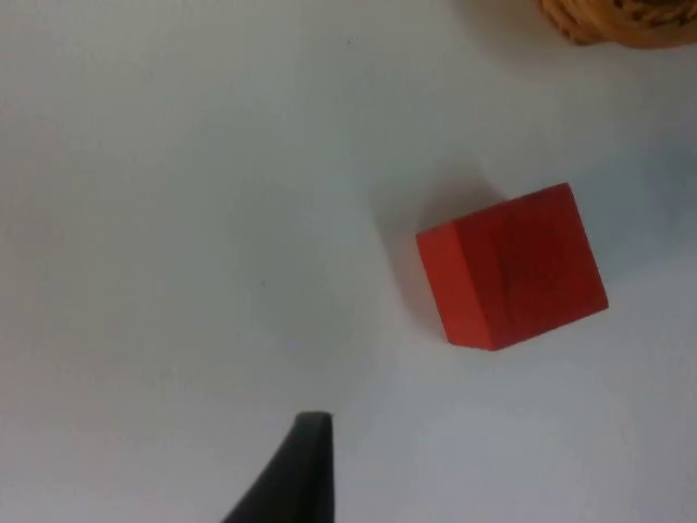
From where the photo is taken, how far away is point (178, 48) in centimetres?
27.5

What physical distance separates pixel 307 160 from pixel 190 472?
134 millimetres

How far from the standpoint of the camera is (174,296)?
0.266 meters

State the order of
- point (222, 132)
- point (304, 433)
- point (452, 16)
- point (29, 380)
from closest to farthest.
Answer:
1. point (304, 433)
2. point (29, 380)
3. point (222, 132)
4. point (452, 16)

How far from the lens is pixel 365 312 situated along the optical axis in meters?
0.280

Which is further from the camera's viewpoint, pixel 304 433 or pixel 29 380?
pixel 29 380

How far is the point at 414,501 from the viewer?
0.277 metres

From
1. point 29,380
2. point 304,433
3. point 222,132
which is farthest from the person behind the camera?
point 222,132

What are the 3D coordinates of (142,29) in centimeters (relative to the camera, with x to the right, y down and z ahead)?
(-8.5, -9.9, 27.3)

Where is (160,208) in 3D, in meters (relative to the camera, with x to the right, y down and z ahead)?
(-0.077, -0.026, 0.268)

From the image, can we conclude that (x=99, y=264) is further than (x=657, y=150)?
No

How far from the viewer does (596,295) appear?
24.6 cm

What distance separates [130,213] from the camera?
0.872 ft

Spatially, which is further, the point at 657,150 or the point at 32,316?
the point at 657,150

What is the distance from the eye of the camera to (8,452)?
250 mm

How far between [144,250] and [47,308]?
0.042 metres

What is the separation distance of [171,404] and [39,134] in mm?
117

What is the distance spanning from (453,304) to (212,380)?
0.329 feet

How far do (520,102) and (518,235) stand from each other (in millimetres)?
88

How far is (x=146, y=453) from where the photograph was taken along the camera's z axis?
0.850ft

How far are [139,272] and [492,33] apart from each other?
18.6cm

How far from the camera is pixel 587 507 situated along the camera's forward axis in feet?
0.956

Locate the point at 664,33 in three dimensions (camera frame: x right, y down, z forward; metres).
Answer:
(0.113, -0.087, 0.243)
